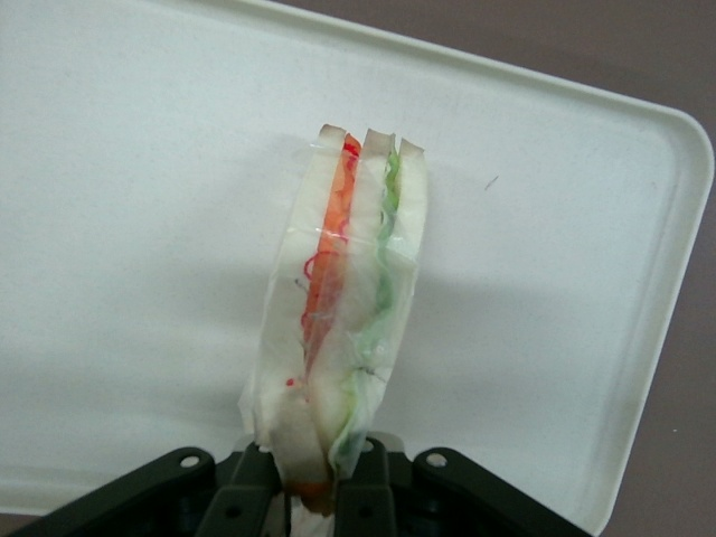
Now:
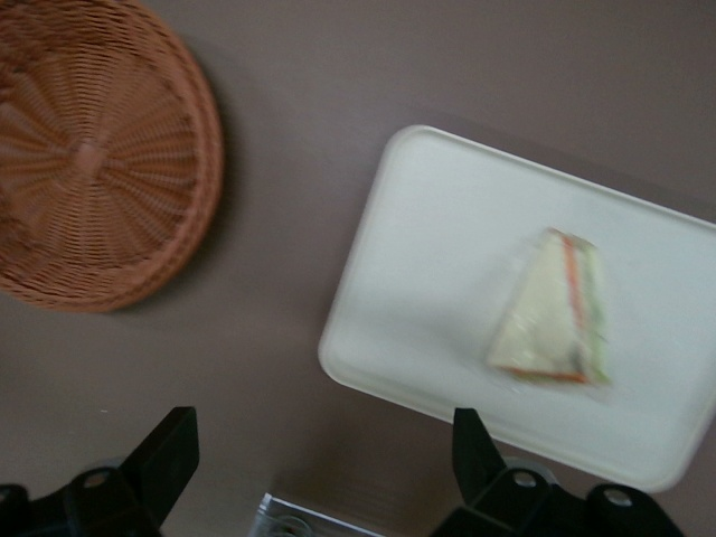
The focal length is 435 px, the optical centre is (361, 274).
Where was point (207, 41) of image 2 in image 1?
out of view
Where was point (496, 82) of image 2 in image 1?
out of view
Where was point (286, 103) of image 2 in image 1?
out of view
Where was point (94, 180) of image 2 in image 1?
out of view
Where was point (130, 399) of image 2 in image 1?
out of view
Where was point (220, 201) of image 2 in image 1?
out of view
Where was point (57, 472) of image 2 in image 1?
out of view
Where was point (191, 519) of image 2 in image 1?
out of view
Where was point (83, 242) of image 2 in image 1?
out of view
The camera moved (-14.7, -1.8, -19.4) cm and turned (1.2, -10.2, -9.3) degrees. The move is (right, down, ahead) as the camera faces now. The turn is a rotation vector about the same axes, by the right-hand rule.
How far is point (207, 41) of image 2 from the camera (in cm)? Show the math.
Match in image 1: out of view, so can't triangulate
Estimated depth: about 41.2 cm
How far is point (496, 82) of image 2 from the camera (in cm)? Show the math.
Match in image 1: out of view, so can't triangulate
Estimated depth: about 39.6 cm
